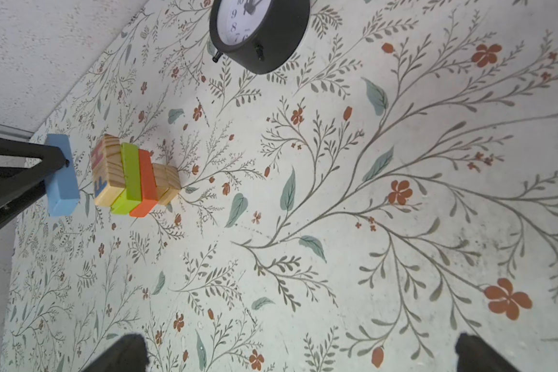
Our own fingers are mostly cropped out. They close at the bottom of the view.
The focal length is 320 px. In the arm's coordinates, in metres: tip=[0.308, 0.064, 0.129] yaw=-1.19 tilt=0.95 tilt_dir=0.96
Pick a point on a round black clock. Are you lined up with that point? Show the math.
Round black clock: pixel (259, 18)
Going straight down, the gripper lands at: (425, 312)
Gap right in the image ~ -0.104 m
Gap up in the image ~ 0.215 m
Image right, in the arm's axes = (cos(yaw), sin(yaw)) = (cos(-1.19), sin(-1.19)) = (0.372, -0.928)
Image up, in the arm's axes = (-sin(yaw), cos(yaw)) = (0.928, 0.372)
Move = gap right * image right + gap up * image up = -0.104 * (0.372, -0.928) + 0.215 * (0.928, 0.372) = (0.161, 0.176) m
New position = tip + move = (0.308, 0.064) + (0.161, 0.176) = (0.469, 0.240) m
Distance to move = sqrt(0.161**2 + 0.176**2) = 0.239 m
Lined up (within 0.02 m)? 0.239 >= 0.02, so no
